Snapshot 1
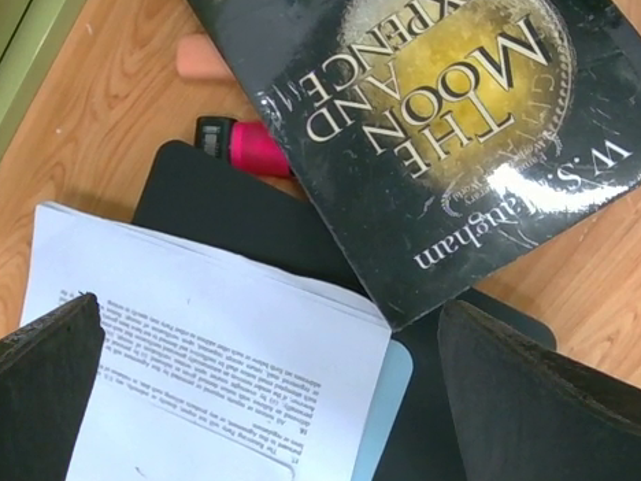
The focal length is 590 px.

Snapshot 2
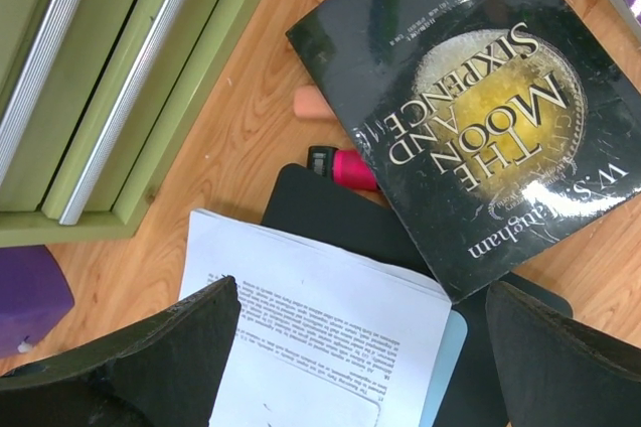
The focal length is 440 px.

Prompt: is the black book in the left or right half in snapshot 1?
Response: right

